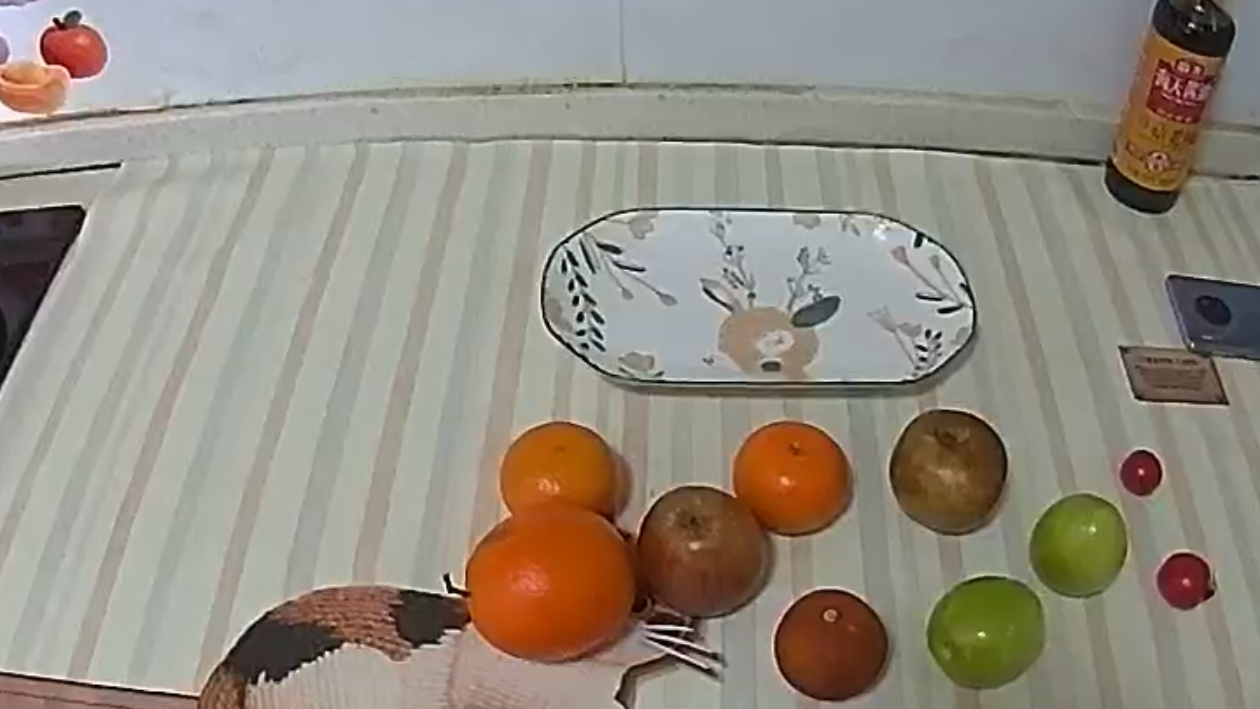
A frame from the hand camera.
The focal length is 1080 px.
Reading the scene left to right like a line of text, which comes first, the dark round fruit near (830, 645) or the bottle near (1176, 76)?
(A) the bottle
(B) the dark round fruit
-> B
Between the reddish apple near (704, 548) and the bottle near (1176, 76), which would max() with key set to pixel x return, the bottle near (1176, 76) or the reddish apple near (704, 548)?
(A) the reddish apple
(B) the bottle
-> B
Which way should the gripper drift, right or left, to steer clear of the brown apple near (949, 470)?
(A) left
(B) right
-> A
If a lid made to fit the dark round fruit near (830, 645) were put over the oval plate near (590, 329), would it be too small?
(A) yes
(B) no
-> A
In a largest-first ranking, would it be wrong to place the dark round fruit near (830, 645) ahead of the oval plate near (590, 329)?
(A) yes
(B) no
-> A
